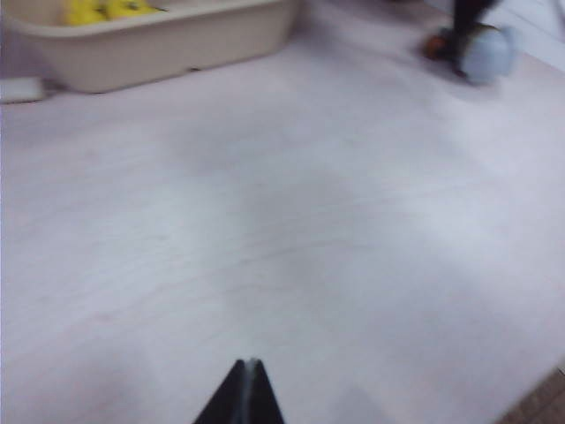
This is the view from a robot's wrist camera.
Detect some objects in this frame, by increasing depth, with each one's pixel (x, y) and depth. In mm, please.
- white cylindrical object: [15, 90]; 220 mm
- beige plastic bin: [191, 34]; 230 mm
- light blue round object: [491, 53]; 254 mm
- orange round object: [431, 49]; 285 mm

